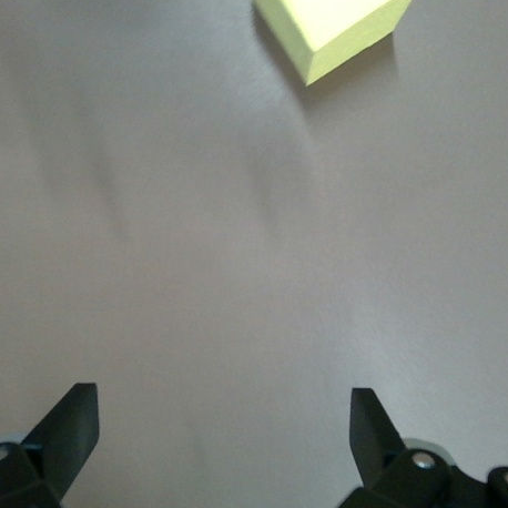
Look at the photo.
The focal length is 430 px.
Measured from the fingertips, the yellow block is 180 mm away.
